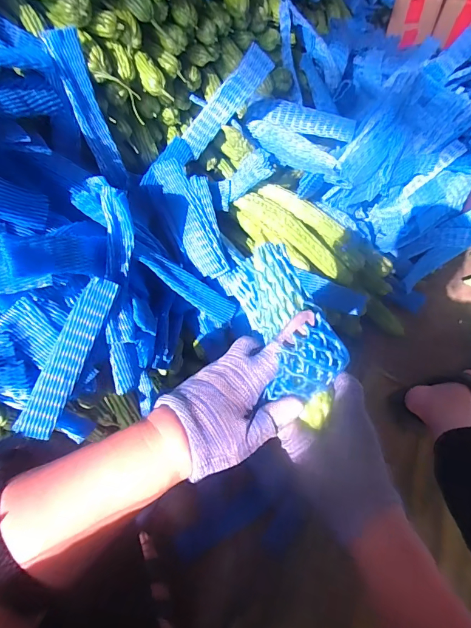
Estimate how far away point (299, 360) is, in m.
0.318
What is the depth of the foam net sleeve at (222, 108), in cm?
76.4
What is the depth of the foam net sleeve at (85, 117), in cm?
66.9
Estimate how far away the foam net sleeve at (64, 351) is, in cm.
54.7
